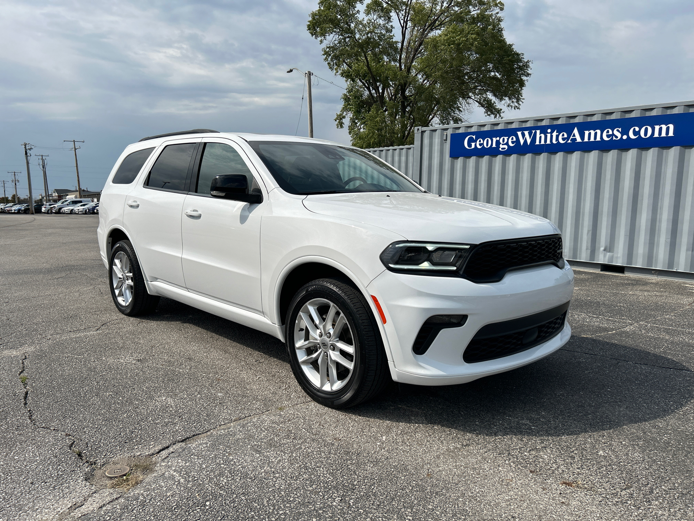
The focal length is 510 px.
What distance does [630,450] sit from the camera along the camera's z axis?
106 inches

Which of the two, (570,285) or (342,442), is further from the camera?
(570,285)

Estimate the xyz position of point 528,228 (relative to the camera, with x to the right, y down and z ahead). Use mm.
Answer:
(1114, -196, 3117)

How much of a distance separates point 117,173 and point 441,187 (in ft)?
24.8

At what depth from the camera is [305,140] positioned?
14.6 feet

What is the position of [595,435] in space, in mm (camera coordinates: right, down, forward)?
(1396, 984, 2855)

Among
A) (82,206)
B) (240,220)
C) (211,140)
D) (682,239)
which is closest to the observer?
(240,220)

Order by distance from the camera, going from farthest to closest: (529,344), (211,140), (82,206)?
1. (82,206)
2. (211,140)
3. (529,344)

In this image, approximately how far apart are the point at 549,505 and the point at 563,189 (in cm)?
835

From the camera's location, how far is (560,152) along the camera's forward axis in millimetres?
9453

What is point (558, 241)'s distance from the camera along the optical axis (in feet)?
11.2

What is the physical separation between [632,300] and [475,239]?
4.90m

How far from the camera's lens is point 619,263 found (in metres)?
8.95

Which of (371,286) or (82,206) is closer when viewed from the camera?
(371,286)

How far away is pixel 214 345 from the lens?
14.8 ft

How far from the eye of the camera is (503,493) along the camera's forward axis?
233 centimetres

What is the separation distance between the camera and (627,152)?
872 cm

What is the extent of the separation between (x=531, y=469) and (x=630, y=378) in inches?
65.8

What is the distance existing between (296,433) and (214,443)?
450 millimetres

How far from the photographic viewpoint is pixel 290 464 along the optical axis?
2.56 meters

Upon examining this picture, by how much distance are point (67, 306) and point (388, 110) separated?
27.1 metres

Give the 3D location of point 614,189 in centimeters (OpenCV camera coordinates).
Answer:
(472, -126, 897)

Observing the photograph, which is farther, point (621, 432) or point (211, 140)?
point (211, 140)
